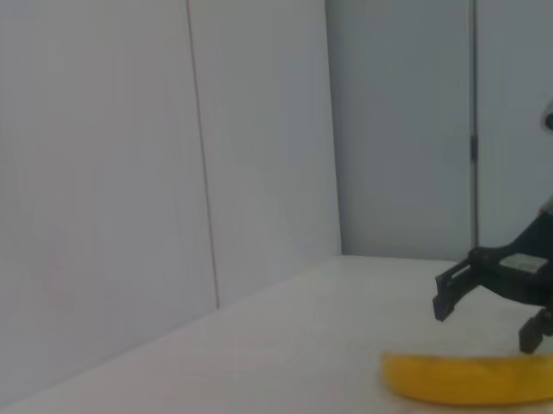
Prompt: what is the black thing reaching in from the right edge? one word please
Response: gripper

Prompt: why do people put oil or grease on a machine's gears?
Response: it cuts down friction so the gears run smoothly and wear out more slowly.

Prompt: Guess how far pixel (521, 118) is from the lens. Answer in inches.
Response: Roughly 34.0 in

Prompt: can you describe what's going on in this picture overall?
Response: a plain white surface is surrounded by pale grey and white panels with thin seams between them. at the right edge, a dark gripper reaches in above a smooth yellow-orange object. the rest of the surface looks empty.

Prompt: So how far away from us is the point at pixel (472, 379) in this picture? Answer in inches.
Response: Roughly 17.1 in

Prompt: distance between the point at pixel (472, 379) and pixel (159, 391)? Answer in inches.
Response: Roughly 10.8 in

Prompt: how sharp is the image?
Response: a bit soft and blurry

Prompt: Can you tell how far pixel (465, 161) is from the camera? Answer in inches.
Response: Roughly 36.2 in

